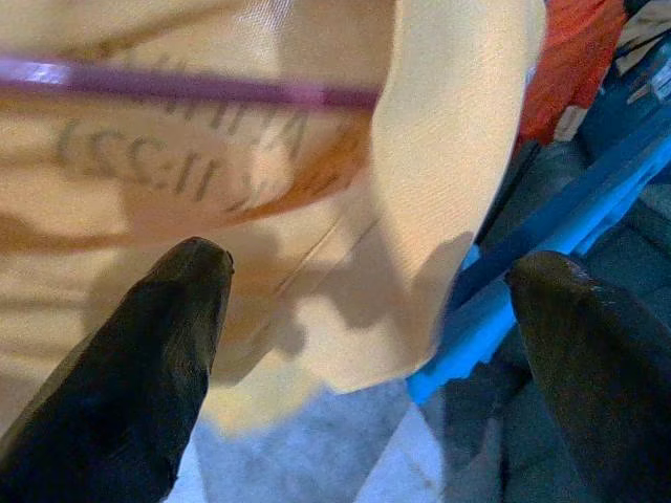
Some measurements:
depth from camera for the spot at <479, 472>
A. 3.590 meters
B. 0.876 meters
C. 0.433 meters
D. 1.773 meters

B

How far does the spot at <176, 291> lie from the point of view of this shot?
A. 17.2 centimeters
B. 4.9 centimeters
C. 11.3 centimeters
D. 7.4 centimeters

D

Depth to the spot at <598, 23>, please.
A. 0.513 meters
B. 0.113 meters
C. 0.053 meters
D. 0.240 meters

A

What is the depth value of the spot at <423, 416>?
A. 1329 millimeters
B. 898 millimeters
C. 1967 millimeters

B

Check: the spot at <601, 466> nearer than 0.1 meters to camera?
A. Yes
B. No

A

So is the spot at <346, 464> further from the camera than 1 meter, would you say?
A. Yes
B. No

B

